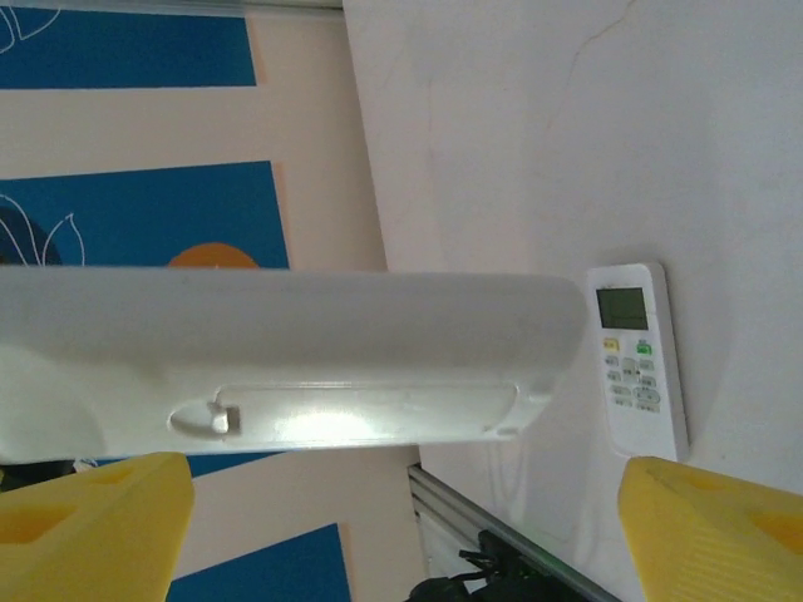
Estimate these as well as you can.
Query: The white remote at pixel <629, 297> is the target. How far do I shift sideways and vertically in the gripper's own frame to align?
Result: right by 0.141 metres, then down by 0.064 metres
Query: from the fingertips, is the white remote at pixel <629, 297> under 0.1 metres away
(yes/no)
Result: no
